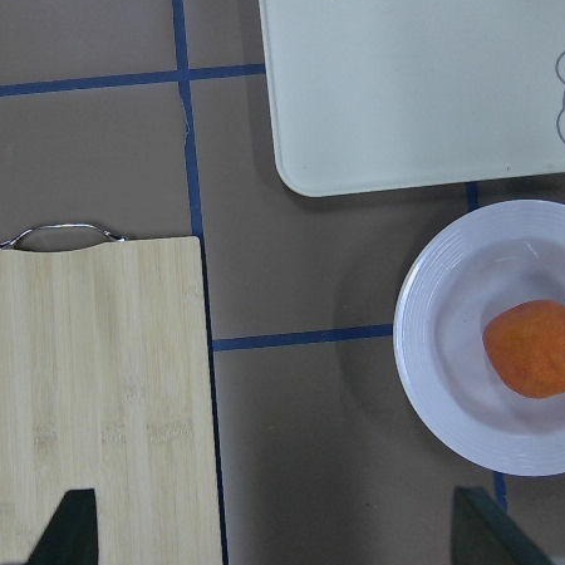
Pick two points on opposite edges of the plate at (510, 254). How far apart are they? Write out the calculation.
True span ≈ 21.9 cm
Opposite edges: (508, 202), (508, 472)
Span in pixels = 472 - 202 = 270 px
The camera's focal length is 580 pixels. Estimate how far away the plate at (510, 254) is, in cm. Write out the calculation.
Depth = focal length × true span / span in pixels = 580 × 21.9 / 270 = 47.0 cm
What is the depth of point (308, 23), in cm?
51.4
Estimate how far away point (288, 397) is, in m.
0.504
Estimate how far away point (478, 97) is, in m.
0.512
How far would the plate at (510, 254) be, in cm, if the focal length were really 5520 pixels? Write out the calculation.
Depth = focal length × true span / span in pixels = 5520 × 21.9 / 270 = 447.7 cm
